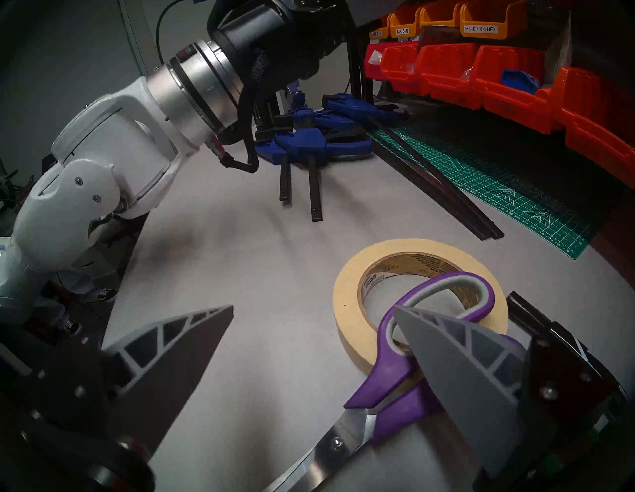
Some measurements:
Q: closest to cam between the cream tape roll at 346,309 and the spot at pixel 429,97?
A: The cream tape roll at 346,309.
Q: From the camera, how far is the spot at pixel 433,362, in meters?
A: The spot at pixel 433,362 sits about 0.079 m away.
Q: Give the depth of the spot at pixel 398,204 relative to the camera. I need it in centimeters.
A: Somewhere near 27.7 cm.
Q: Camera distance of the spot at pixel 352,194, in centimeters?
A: Its depth is about 31.1 cm.
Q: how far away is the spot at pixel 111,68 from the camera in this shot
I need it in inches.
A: Roughly 54.9 in.
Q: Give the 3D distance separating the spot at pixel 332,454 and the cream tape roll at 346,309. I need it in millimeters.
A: 83 mm or so.
